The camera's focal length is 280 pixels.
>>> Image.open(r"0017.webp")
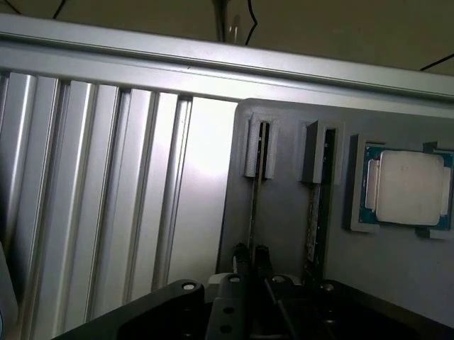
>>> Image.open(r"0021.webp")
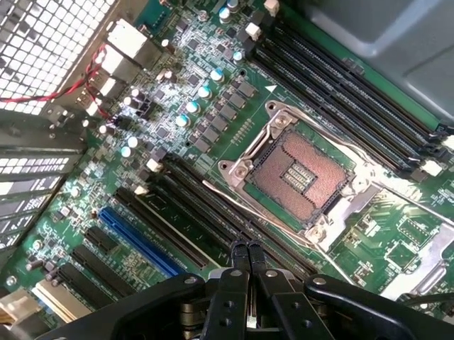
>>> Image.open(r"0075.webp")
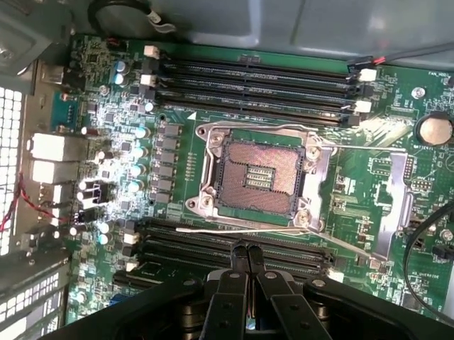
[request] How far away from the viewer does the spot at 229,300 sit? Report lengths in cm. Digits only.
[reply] 8.7
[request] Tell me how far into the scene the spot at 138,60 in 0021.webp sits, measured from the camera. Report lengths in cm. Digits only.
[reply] 19.2
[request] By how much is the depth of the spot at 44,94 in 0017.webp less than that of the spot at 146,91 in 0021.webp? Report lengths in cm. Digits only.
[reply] 3.6
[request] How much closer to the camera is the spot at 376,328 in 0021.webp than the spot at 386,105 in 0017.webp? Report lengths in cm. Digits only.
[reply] 9.6
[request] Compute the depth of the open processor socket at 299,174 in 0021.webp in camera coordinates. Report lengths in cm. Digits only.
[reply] 20.2
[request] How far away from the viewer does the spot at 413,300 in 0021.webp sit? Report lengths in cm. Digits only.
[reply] 17.9
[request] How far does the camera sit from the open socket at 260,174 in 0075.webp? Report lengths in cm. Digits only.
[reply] 20.5
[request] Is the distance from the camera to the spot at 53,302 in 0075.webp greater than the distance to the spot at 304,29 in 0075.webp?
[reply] Yes
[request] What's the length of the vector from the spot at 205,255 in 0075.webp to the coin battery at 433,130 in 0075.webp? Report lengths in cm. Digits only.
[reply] 18.1
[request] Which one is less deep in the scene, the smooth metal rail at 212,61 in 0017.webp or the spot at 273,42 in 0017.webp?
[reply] smooth metal rail at 212,61 in 0017.webp
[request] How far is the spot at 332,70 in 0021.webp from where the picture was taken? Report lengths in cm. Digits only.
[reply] 19.5
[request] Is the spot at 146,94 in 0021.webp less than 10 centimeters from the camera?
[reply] No
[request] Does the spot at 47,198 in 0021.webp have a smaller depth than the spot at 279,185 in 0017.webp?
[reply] No
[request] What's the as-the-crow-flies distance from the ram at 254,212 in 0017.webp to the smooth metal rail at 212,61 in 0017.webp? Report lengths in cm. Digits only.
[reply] 10.0
